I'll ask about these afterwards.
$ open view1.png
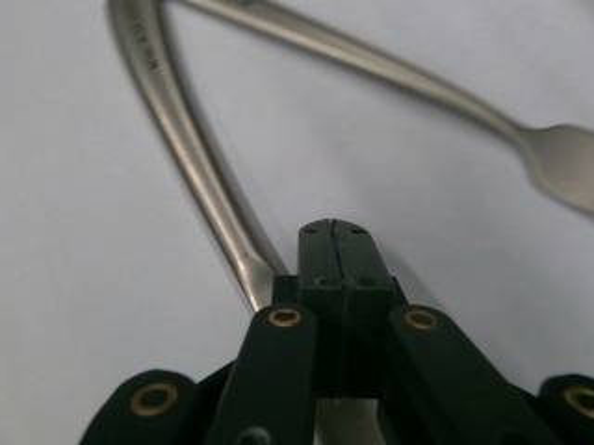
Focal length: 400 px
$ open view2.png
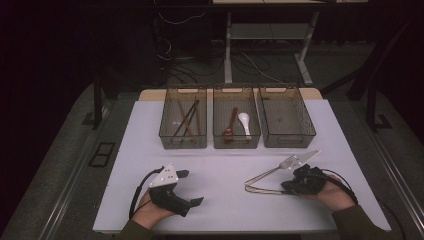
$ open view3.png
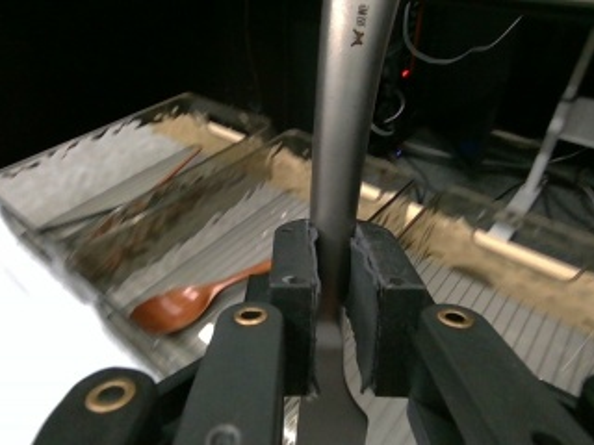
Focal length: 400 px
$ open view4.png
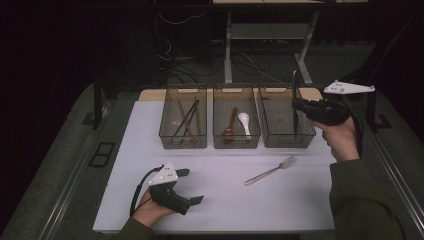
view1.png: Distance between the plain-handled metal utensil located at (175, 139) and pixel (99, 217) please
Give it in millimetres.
33 millimetres
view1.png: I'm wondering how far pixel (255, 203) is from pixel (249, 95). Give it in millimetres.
35 millimetres
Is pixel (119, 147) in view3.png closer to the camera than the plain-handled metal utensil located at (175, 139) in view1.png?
no
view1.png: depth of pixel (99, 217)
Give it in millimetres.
119 millimetres
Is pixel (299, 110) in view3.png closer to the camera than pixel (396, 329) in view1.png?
no
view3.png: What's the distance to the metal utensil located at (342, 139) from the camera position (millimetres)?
81 millimetres
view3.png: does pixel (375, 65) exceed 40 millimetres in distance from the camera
yes
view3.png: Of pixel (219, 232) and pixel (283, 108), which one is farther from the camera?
pixel (283, 108)
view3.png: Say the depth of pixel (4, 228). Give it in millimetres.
444 millimetres
